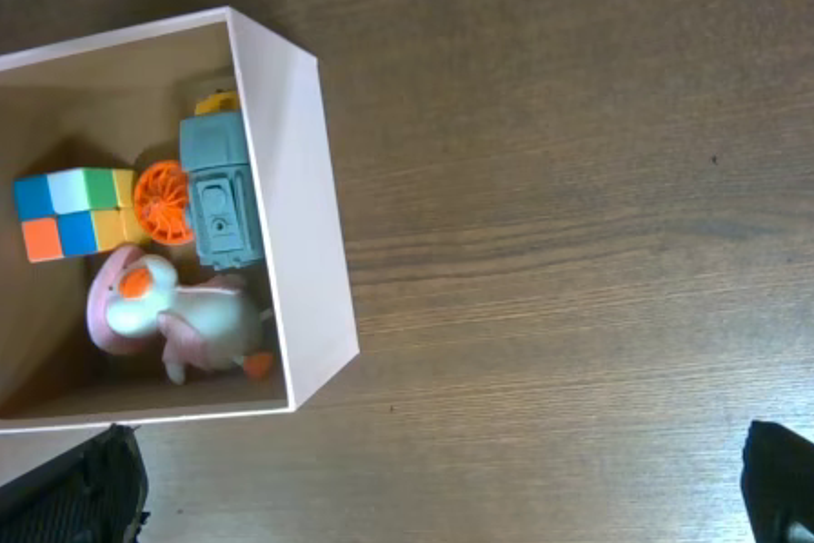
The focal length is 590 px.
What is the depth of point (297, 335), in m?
0.284
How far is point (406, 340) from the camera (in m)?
0.367
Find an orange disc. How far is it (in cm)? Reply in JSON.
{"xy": [160, 189], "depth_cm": 35.6}
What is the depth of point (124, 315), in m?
0.342
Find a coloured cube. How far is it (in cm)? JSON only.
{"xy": [42, 238], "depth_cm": 34.7}
